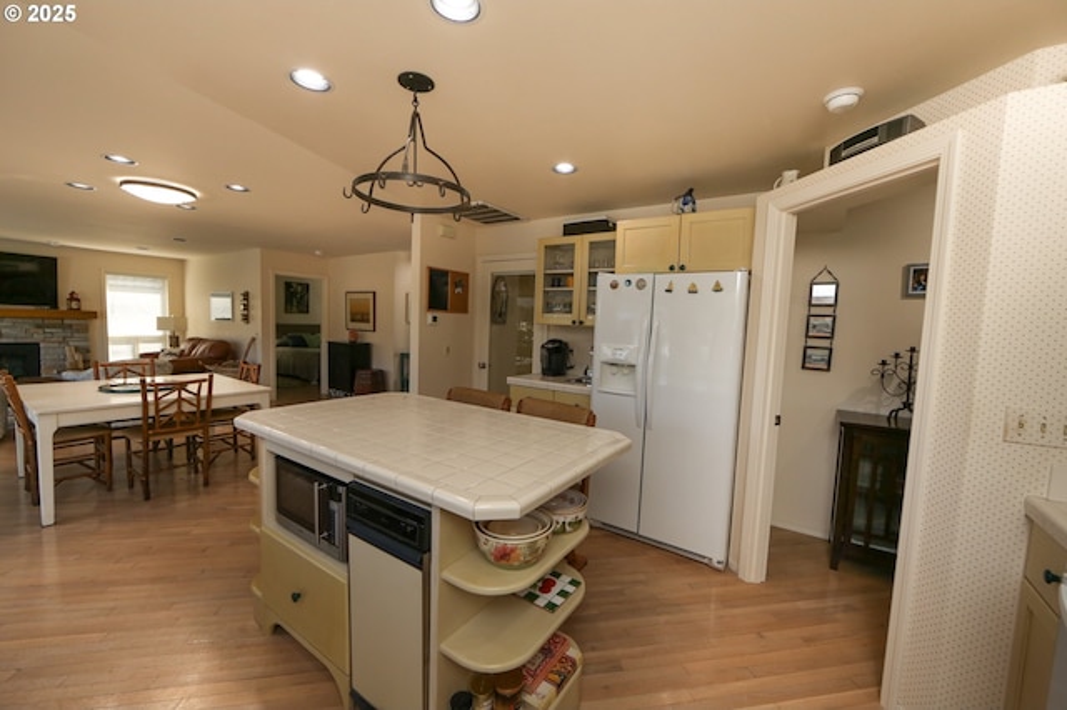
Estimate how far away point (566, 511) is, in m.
1.523
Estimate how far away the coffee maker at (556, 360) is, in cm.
364.6
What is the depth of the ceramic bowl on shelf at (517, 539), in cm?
125.7
